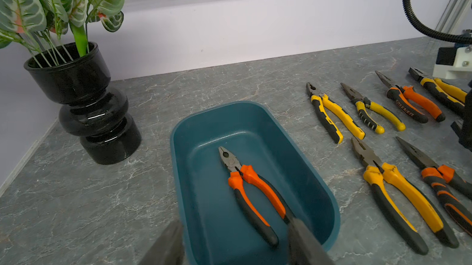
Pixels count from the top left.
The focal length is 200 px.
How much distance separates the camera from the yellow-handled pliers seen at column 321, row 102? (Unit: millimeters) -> 430
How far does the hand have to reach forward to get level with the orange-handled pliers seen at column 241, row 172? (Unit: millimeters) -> 181
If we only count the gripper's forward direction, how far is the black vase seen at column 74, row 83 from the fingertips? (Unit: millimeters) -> 214
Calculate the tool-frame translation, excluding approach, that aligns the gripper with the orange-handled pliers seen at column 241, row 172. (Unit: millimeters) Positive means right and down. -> [16, 126]
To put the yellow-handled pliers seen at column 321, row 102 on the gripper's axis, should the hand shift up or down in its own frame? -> down
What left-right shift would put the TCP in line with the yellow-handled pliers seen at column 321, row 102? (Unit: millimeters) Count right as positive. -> 192
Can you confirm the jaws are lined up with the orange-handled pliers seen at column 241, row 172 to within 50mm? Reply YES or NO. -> NO
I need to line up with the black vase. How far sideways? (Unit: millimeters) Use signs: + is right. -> -221
